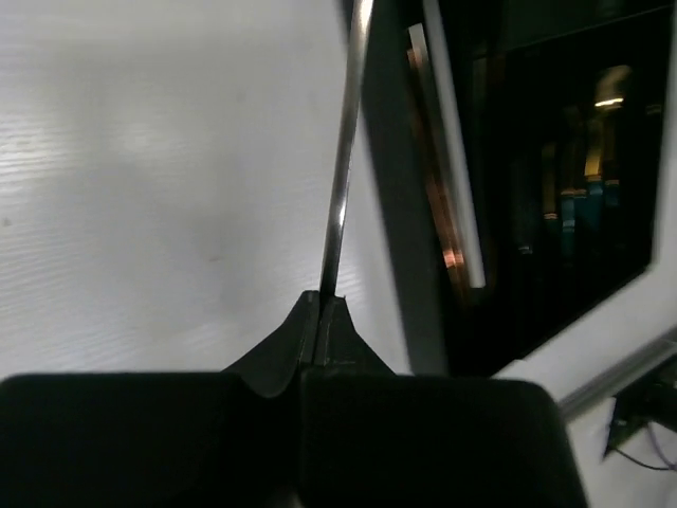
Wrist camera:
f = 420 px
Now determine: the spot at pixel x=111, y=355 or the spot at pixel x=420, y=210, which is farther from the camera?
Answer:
The spot at pixel x=420, y=210.
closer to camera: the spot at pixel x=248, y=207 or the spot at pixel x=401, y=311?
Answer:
The spot at pixel x=248, y=207.
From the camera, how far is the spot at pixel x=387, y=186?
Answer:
Approximately 30.7 centimetres.
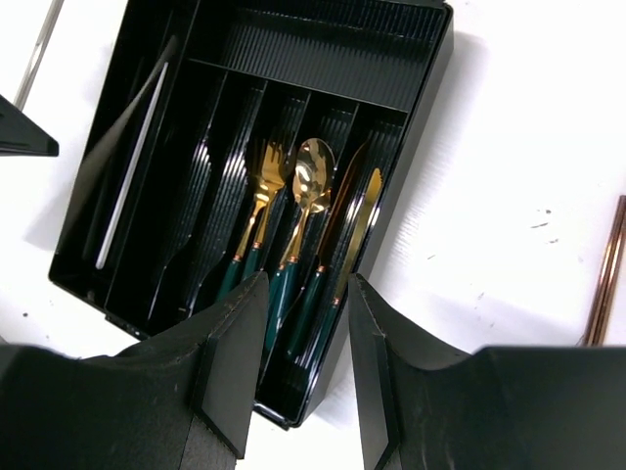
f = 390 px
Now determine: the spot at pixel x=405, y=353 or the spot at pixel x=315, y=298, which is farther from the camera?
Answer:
The spot at pixel x=315, y=298.
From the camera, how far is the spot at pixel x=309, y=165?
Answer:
Approximately 29.9 centimetres.
